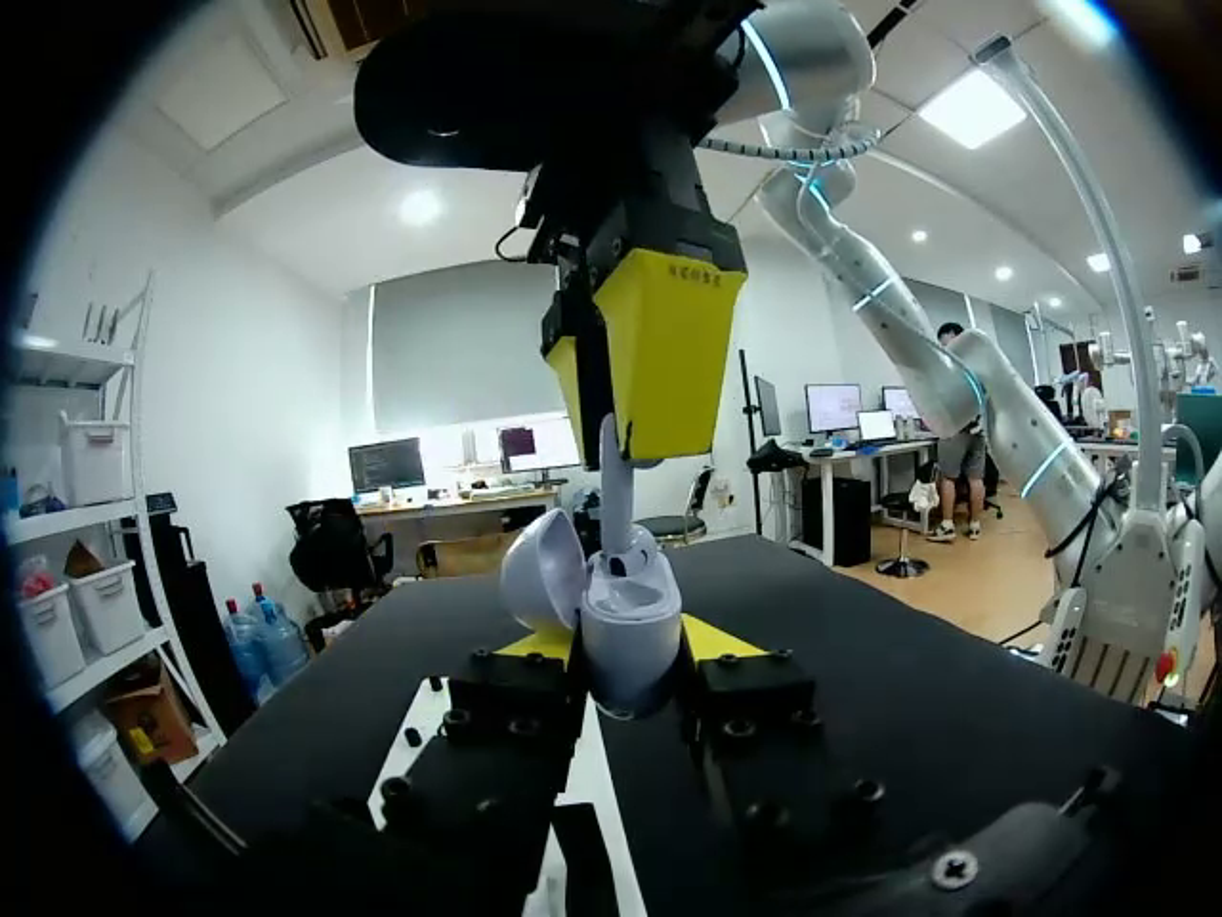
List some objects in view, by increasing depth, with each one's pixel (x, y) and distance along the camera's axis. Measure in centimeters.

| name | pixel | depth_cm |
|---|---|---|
| black office chair | [331, 551] | 155.6 |
| black office chair | [667, 530] | 171.5 |
| black office chair | [902, 566] | 189.0 |
| black computer tower | [850, 495] | 215.7 |
| white desk | [825, 465] | 218.8 |
| white desk | [547, 497] | 219.3 |
| computer monitor | [766, 394] | 228.6 |
| computer monitor | [375, 467] | 236.3 |
| computer monitor | [873, 425] | 248.9 |
| computer monitor | [831, 407] | 258.8 |
| computer monitor | [550, 444] | 264.7 |
| computer monitor | [896, 400] | 295.1 |

